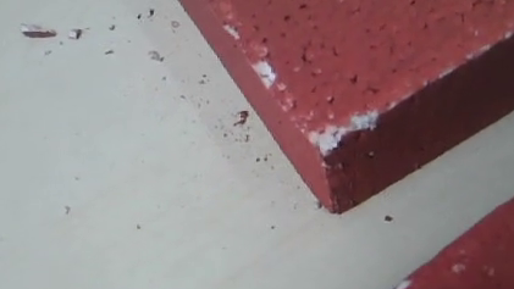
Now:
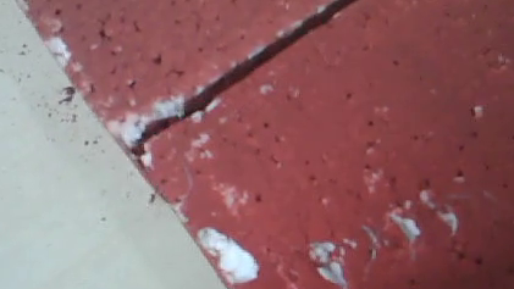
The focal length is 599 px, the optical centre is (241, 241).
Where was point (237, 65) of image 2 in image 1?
[429, 83]
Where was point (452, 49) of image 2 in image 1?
out of view
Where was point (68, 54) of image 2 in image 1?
[273, 75]
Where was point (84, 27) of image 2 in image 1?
[288, 53]
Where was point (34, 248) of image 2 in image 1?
[210, 251]
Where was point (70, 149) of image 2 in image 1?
[243, 165]
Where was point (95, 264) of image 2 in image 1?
[265, 267]
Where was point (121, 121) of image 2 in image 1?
[321, 132]
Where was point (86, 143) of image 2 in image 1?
[257, 160]
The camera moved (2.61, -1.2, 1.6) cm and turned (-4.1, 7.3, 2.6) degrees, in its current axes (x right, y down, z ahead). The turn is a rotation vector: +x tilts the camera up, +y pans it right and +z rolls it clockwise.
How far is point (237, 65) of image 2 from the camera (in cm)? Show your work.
Match in image 1: (429, 83)
Lens distortion: small
Corrected for the turn = (429, 83) rotated by (4.1, -7.3, -2.6) degrees = (343, 35)
Parallax in x = 343 − 237 = 106 px
Pixels from centre = 343 − 241 = 102 px
Depth = (focal length × move right − pixels from centre × move ahead) ÷ parallax = (599 × 2.61 − 102 × 1.6) ÷ 106 = (1563.39 − 163.2) ÷ 106 = 1400.19 ÷ 106 = 13.2 cm
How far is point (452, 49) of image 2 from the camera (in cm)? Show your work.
Match in image 1: out of view, so can't triangulate
Depth ≈ 13.0 cm
